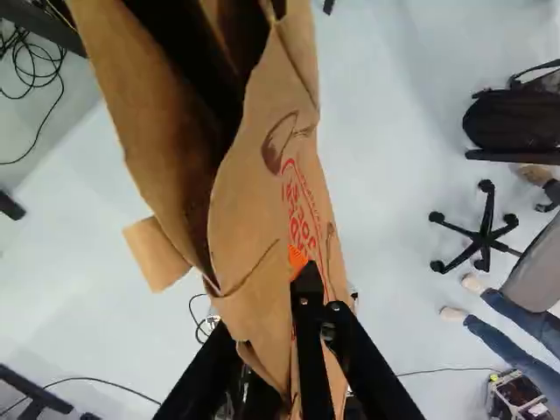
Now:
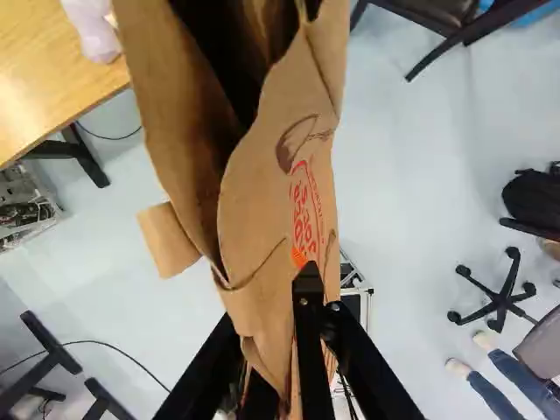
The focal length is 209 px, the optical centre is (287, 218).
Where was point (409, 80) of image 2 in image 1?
[328, 12]
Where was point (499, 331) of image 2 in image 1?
[486, 270]
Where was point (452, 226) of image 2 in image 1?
[416, 172]
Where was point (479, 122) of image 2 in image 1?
[421, 48]
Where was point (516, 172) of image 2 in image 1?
[474, 97]
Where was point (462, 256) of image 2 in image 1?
[433, 202]
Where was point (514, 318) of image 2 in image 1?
[498, 255]
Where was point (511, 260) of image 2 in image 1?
[485, 194]
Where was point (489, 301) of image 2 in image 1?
[470, 242]
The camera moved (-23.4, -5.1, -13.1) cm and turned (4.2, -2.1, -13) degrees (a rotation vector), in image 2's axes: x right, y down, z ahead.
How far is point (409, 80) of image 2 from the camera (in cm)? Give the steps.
Same point in image 1: (328, 12)
Lens distortion: too large to triangulate
Depth by eye ≈ 113.2 cm
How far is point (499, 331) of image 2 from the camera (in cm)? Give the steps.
Same point in image 1: (486, 270)
Lens distortion: too large to triangulate
Depth by eye ≈ 148.1 cm
